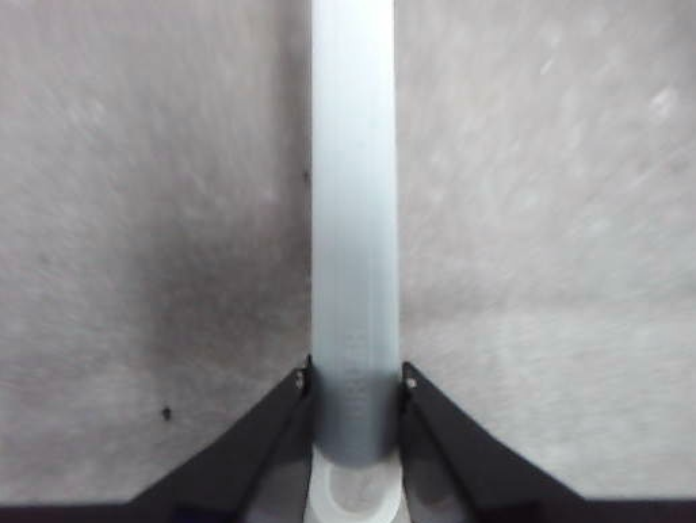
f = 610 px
The photo places the brush near column 355, row 203 at a depth of 11.3 centimeters.
The distance between the lens and the surface at column 643, row 229 is 32.7 centimeters.
Of the two, the surface at column 347, row 351 and the surface at column 553, row 275, the farther is the surface at column 553, row 275.
Along the camera's viewing axis, the surface at column 410, row 157 is 31.0 centimeters out.
Comparing the surface at column 79, row 33 and the surface at column 76, row 354, the smaller distance from the camera belongs to the surface at column 76, row 354.
The surface at column 646, row 390 has a depth from the camera of 28.7 centimeters.
